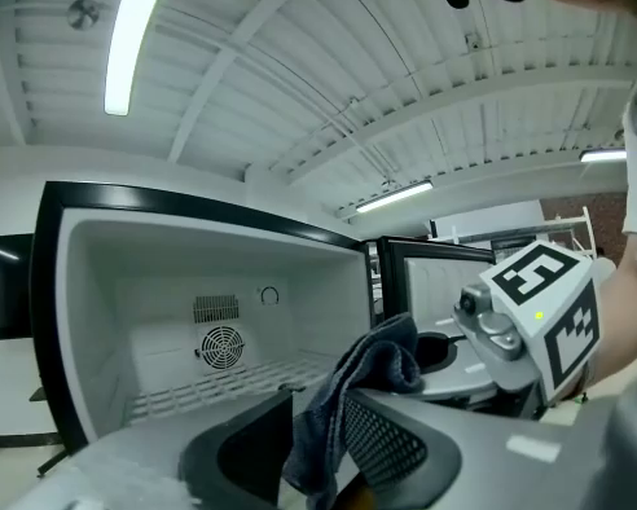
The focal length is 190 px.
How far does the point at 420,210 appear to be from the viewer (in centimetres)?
326.6

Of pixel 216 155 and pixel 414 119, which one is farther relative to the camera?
pixel 216 155

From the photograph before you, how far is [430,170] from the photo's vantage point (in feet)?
9.023

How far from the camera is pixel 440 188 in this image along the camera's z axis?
2.904 m

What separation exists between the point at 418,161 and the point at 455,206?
1.032 metres

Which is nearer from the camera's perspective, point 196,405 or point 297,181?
point 196,405

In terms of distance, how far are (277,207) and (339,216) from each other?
1529 millimetres

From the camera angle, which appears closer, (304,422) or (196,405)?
(304,422)

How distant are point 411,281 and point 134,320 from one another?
460 mm

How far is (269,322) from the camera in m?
0.407

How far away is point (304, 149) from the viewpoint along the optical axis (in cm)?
237.6

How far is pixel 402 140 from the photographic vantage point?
219.7 cm

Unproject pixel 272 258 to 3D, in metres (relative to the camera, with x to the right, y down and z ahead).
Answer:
(-0.069, 0.004, 0.289)

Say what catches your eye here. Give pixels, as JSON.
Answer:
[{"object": "cloth", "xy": [365, 381]}]

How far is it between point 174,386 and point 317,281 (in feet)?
1.095

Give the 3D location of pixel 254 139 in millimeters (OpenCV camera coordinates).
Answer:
(-709, -1343, 2080)

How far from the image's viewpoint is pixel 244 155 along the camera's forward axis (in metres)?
2.318

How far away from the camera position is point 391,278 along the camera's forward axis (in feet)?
1.028
